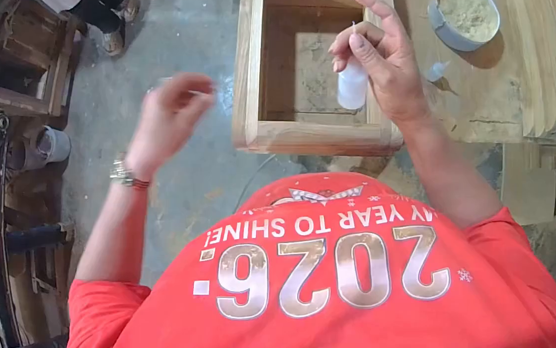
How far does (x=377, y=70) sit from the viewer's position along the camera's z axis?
11.06 inches

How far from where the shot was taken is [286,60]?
647 millimetres

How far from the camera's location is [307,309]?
221 mm

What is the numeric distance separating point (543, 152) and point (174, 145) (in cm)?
158.1

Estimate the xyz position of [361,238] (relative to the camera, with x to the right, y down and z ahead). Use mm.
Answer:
(72, 58, 257)

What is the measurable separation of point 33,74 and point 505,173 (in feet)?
8.126

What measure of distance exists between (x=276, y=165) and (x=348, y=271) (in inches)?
44.92

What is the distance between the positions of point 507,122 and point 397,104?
571mm

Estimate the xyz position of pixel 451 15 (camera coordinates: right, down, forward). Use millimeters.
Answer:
(425, -366, 577)

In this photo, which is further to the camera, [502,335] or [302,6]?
[302,6]

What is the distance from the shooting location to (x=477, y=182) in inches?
12.52

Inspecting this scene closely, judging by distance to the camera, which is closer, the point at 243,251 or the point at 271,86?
the point at 243,251

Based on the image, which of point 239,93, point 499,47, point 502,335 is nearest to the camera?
point 502,335

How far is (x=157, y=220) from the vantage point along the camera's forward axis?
4.684ft

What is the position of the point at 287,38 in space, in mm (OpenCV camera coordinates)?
(22, -304, 643)

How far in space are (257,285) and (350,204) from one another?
12.0 cm

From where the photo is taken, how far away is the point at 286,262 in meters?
0.252

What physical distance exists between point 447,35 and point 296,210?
1.906 feet

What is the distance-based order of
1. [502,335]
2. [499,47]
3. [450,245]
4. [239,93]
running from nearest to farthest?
1. [502,335]
2. [450,245]
3. [239,93]
4. [499,47]

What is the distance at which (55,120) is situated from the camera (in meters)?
1.429

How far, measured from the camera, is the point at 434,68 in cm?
59.0

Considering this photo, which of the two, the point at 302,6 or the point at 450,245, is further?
the point at 302,6

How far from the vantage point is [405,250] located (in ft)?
0.789
